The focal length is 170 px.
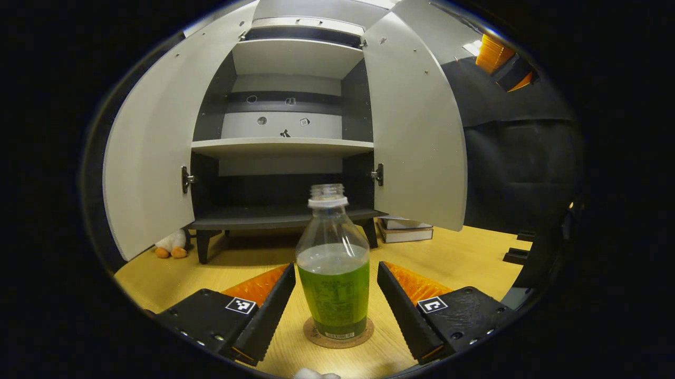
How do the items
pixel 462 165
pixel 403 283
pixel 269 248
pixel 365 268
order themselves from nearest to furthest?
pixel 403 283 → pixel 365 268 → pixel 462 165 → pixel 269 248

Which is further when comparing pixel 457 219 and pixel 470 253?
pixel 470 253

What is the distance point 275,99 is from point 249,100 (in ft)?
0.355

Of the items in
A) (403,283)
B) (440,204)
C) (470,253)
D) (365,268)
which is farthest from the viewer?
(470,253)

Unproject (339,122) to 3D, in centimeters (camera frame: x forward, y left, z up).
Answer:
(66.5, 0.5, 33.3)

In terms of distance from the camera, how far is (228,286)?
24.5cm

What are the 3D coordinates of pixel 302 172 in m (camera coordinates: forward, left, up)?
(0.616, 0.143, 0.085)

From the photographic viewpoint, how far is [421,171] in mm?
289

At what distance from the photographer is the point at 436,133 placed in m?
0.243

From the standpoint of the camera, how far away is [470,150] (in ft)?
2.619

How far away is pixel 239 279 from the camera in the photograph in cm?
27.9

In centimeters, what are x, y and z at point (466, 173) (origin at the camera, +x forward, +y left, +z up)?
(20.7, -19.0, 3.3)

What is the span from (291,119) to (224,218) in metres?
0.467

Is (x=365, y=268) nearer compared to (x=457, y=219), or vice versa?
(x=365, y=268)

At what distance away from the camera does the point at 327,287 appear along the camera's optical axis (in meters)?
0.119

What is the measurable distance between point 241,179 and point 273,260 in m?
0.342

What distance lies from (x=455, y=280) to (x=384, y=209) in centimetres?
26.5

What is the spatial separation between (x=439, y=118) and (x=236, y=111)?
2.140 feet

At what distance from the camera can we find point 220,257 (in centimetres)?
35.7

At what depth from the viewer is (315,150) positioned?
18.03 inches

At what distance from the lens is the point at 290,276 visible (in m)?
0.130

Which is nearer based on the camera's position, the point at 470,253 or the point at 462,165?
the point at 462,165

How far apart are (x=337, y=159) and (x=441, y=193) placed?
455mm
